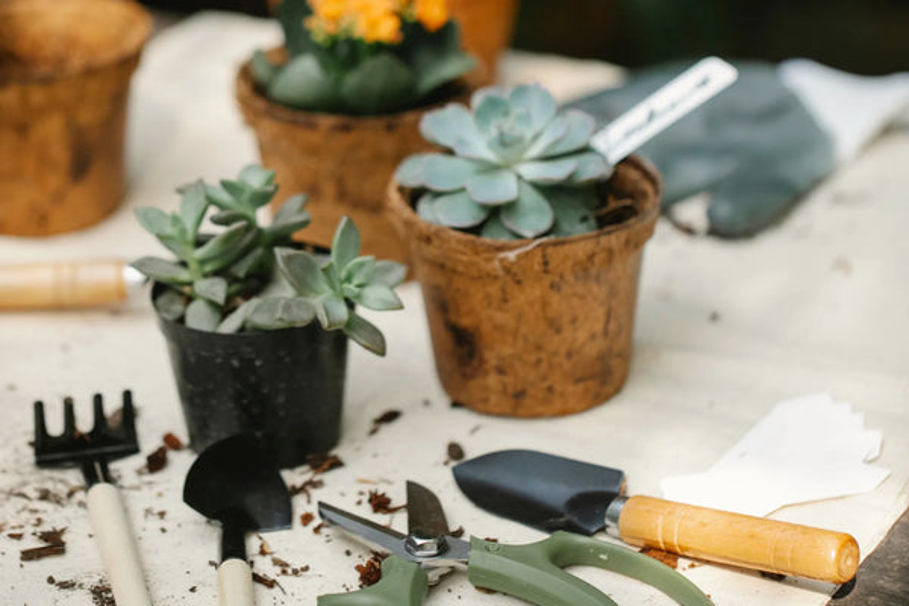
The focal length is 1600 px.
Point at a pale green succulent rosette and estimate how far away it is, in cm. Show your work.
Pixel: (508, 167)
Edge pixels: (402, 162), (611, 171)
Span in the image = sqrt((611 - 402)^2 + (171 - 162)^2) = 209 px
True span ≈ 10.7 cm
Distance = focal length * true span / span in the image = 1600 * 10.7 / 209 = 81.9 cm
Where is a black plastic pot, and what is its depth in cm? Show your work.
Pixel: (261, 387)
Edge pixels: (171, 365), (341, 403)
Span in the image = sqrt((341 - 171)^2 + (403 - 365)^2) = 174 px
True span ≈ 8.5 cm
Distance = focal length * true span / span in the image = 1600 * 8.5 / 174 = 78.2 cm
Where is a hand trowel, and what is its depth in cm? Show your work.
Pixel: (647, 517)
Edge pixels: (456, 471), (856, 565)
Span in the image = sqrt((856 - 456)^2 + (565 - 471)^2) = 411 px
True span ≈ 18.7 cm
Distance = focal length * true span / span in the image = 1600 * 18.7 / 411 = 72.8 cm
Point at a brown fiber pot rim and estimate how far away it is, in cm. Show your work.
Pixel: (520, 244)
Edge pixels: (408, 229), (659, 211)
Span in the image = sqrt((659 - 408)^2 + (229 - 211)^2) = 252 px
True span ≈ 12.7 cm
Distance = focal length * true span / span in the image = 1600 * 12.7 / 252 = 80.6 cm
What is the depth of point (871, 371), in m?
0.873
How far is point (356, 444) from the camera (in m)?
0.825
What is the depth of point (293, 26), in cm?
97.3
